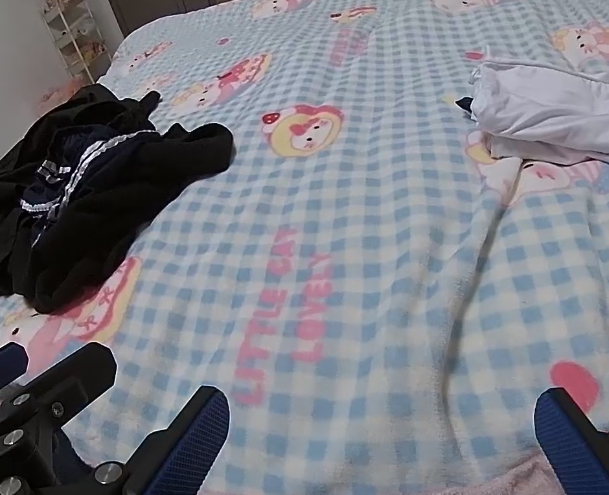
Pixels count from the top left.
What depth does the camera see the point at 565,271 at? about 23.5 cm
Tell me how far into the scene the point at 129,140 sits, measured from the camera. about 45.8 cm
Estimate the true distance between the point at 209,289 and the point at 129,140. about 24.3 cm
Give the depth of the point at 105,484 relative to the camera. about 6.9 cm
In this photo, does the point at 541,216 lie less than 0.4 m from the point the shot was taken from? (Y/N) Y
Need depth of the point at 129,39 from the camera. about 134.2 cm
